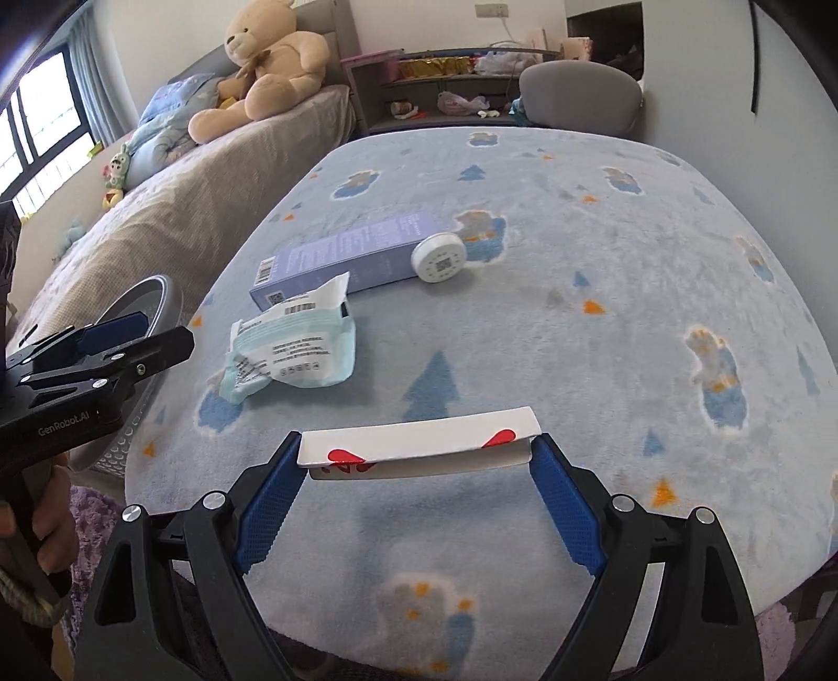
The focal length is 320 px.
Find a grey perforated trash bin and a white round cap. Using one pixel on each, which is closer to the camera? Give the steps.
Grey perforated trash bin: at (155, 296), depth ~ 31.5 cm
White round cap: at (438, 259), depth ~ 21.2 cm
Compare the depths: 21.2 < 31.5
Answer: white round cap
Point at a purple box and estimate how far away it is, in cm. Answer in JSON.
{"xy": [373, 254], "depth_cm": 21.7}
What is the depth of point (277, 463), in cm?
8.5
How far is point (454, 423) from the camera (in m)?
0.110
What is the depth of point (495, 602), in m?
0.109
